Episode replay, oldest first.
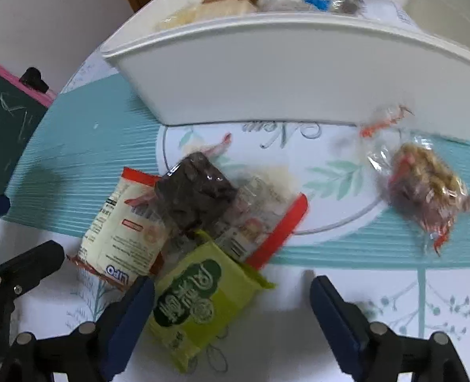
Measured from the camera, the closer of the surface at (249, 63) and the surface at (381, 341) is the surface at (381, 341).
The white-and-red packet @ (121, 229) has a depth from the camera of 13.8cm.
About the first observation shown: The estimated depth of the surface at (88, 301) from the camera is 13.5cm.
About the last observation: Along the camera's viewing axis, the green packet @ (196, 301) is 10.7cm out.
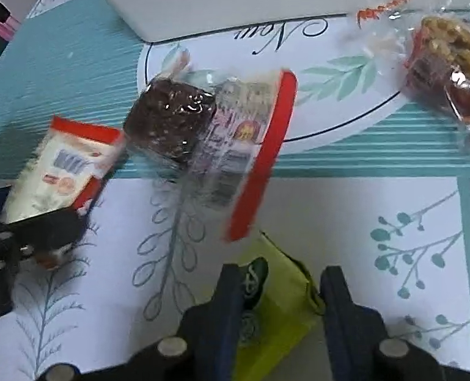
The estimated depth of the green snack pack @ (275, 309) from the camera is 11.6cm.
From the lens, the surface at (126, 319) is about 16.2cm away.
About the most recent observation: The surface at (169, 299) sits 15.8cm from the camera.
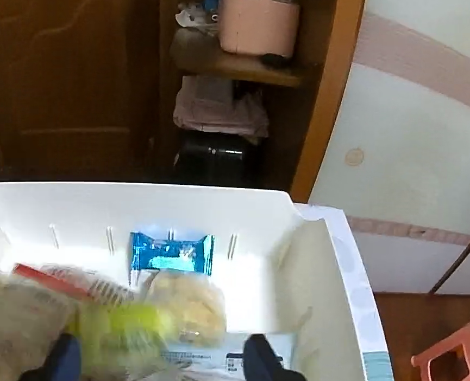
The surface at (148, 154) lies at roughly 145.5cm from the camera.
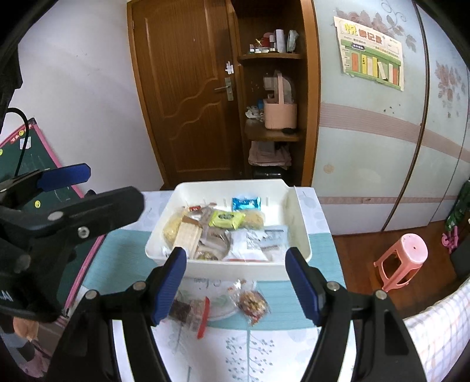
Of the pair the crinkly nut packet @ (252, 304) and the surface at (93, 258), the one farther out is the surface at (93, 258).
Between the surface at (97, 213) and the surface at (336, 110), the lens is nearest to the surface at (97, 213).
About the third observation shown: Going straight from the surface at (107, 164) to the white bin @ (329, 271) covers 139.7cm.
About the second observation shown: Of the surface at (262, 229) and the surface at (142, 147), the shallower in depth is the surface at (262, 229).
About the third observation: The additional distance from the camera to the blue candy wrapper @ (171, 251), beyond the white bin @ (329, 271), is 4.5cm.
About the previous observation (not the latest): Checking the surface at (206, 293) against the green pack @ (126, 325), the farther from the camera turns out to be the surface at (206, 293).
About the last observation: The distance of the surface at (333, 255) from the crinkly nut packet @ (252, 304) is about 21.7cm.
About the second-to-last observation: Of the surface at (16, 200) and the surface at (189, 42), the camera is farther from the surface at (189, 42).
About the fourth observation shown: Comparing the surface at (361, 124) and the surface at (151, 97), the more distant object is the surface at (151, 97).
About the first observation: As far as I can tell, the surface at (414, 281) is 10.3cm from the camera.
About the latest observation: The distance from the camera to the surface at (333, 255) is 35.4cm.
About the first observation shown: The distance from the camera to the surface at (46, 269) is 9.6cm.
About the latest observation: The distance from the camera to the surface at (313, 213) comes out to 46.4cm.
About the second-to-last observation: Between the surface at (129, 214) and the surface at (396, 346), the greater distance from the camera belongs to the surface at (396, 346).
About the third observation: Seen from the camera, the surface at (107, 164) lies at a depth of 146.3cm.
